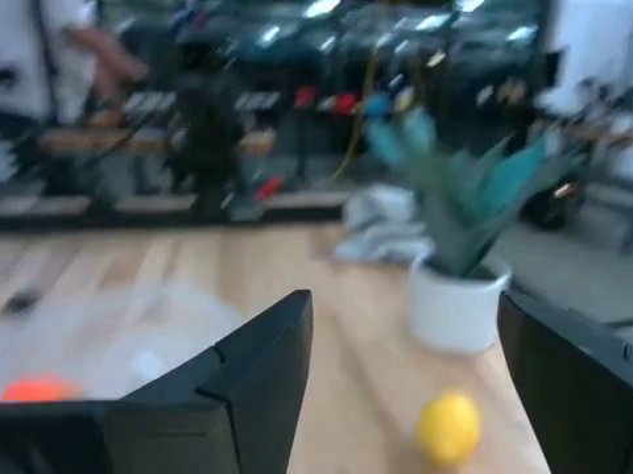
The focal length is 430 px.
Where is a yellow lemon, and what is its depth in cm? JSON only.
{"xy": [450, 420], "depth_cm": 29.6}
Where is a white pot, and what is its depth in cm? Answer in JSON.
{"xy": [452, 303], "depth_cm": 41.1}
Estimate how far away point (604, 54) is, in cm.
384.4
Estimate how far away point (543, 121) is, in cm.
396.1
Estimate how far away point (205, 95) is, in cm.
51.5
